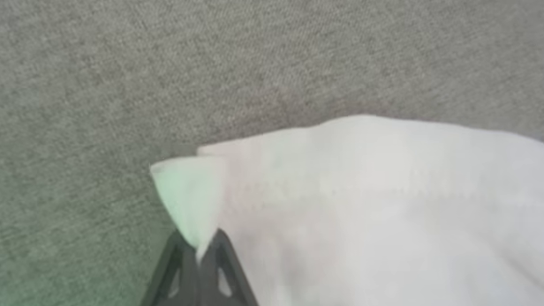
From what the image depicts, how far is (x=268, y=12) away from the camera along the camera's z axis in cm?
13.7

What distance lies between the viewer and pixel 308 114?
0.134 meters

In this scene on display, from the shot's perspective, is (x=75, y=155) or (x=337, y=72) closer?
(x=75, y=155)

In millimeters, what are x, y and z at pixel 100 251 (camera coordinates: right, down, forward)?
(-44, 25, 107)

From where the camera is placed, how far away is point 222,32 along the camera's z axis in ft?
0.429

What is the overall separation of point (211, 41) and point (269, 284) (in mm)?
72

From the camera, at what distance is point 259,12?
0.136 meters

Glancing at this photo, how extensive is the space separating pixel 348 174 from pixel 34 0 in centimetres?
9.9

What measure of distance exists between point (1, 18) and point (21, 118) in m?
0.029

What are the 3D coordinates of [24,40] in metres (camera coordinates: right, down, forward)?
(-0.068, -0.032, 0.111)

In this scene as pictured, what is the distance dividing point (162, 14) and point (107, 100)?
3.1cm

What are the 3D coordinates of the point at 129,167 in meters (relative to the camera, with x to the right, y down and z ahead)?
(-0.038, 0.004, 0.113)

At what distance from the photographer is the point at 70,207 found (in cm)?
10.6

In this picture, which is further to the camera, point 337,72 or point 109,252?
point 337,72

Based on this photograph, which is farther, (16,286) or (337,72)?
(337,72)

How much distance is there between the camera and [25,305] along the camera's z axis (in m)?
0.098

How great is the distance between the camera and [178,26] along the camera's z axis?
0.415ft

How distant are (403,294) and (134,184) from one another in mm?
77

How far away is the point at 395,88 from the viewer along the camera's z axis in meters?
0.146

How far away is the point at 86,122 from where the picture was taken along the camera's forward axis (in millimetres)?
112

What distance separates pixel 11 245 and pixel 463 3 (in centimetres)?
16.4
